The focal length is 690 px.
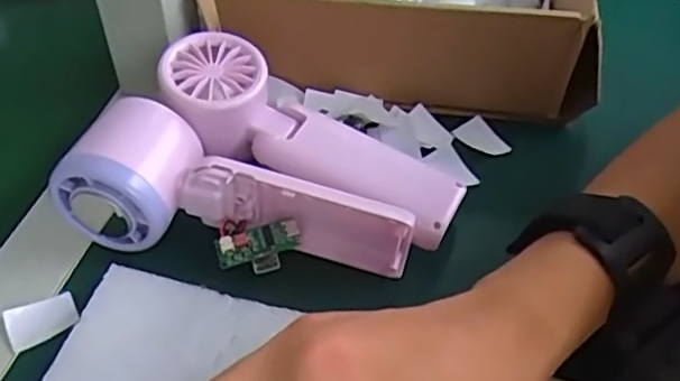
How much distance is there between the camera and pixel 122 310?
303 mm

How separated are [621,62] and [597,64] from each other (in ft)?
1.128

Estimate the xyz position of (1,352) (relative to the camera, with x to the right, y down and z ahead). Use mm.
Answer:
(-149, 71, 304)

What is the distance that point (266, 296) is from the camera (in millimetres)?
319

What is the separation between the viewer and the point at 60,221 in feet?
1.109

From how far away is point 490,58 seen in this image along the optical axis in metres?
0.377

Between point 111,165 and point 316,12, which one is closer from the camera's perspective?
point 111,165

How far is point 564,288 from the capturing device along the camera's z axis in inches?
9.92

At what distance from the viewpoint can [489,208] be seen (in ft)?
1.198

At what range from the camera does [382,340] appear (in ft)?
0.732

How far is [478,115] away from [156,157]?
18.4 cm

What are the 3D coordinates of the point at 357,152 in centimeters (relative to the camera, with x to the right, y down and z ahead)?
(0.9, -1.9, 35.1)

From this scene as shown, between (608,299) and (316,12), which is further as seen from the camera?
(316,12)

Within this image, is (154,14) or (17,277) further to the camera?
(154,14)

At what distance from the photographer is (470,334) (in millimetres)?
236

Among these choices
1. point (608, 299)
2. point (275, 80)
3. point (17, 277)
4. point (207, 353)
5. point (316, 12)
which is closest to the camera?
point (608, 299)

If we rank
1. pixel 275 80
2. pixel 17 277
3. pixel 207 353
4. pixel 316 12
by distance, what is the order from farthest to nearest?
1. pixel 275 80
2. pixel 316 12
3. pixel 17 277
4. pixel 207 353

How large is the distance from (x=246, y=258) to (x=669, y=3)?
0.507m

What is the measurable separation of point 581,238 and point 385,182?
0.106 m

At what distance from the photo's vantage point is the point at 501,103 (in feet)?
1.310

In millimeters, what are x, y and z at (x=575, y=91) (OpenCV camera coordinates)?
(132, -56, 388)

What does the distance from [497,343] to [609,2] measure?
485mm

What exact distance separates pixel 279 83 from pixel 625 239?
0.219 meters
